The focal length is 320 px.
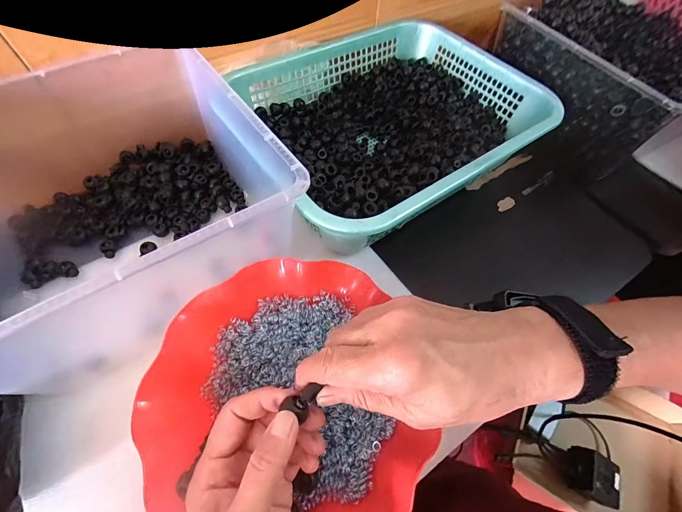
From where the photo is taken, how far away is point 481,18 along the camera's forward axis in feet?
2.070

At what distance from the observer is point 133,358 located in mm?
317

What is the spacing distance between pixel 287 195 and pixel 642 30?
0.669 metres

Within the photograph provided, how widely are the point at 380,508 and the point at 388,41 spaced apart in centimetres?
58.8

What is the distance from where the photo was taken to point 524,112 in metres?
0.438

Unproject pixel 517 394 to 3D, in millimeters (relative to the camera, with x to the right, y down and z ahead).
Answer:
(92, 72, 166)

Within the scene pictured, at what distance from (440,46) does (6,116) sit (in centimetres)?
57.3

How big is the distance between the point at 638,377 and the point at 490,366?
8.8cm

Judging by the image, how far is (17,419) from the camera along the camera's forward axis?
26.1cm

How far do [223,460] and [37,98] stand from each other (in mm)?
436

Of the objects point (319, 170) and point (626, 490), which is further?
point (626, 490)

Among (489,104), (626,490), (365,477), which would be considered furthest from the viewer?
(626,490)

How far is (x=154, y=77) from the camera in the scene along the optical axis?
391 mm

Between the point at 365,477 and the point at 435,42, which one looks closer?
the point at 365,477

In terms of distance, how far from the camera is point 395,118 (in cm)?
49.3

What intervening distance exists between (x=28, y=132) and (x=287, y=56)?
32.4cm

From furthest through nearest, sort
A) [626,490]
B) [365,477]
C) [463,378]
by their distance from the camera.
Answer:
1. [626,490]
2. [365,477]
3. [463,378]

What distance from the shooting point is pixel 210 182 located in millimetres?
416

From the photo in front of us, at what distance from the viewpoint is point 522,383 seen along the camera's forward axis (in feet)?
0.546

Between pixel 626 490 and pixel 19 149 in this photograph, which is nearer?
pixel 19 149

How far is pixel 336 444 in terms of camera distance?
0.838 ft

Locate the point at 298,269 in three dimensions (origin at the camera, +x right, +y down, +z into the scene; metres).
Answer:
(-0.041, 0.013, 0.307)

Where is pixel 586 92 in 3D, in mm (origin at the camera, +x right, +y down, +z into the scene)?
(328, -218, 425)
